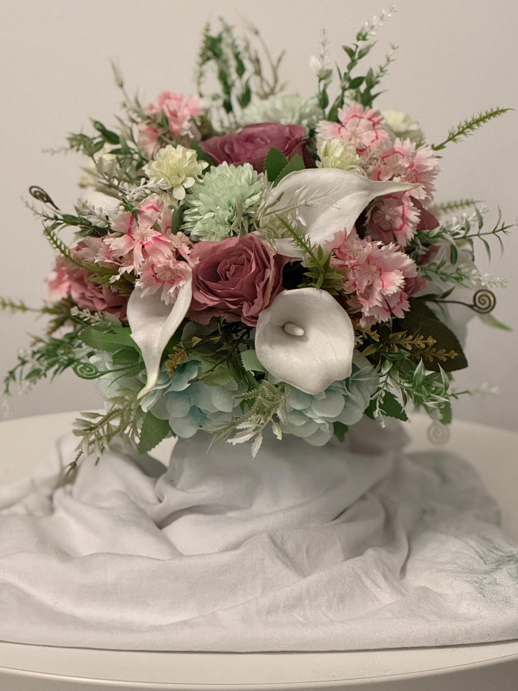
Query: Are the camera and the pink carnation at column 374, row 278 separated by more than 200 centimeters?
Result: no
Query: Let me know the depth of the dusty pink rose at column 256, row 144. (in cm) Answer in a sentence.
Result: The estimated depth of the dusty pink rose at column 256, row 144 from the camera is 93.7 centimeters.
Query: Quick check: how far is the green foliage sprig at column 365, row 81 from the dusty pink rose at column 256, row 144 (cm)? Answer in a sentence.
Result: The dusty pink rose at column 256, row 144 lies at a distance from the green foliage sprig at column 365, row 81 of about 16.0 centimeters.
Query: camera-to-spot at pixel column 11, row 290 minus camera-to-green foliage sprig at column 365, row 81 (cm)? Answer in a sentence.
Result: Seen from the camera, the spot at pixel column 11, row 290 lies further off than the green foliage sprig at column 365, row 81 by about 28.1 centimeters.
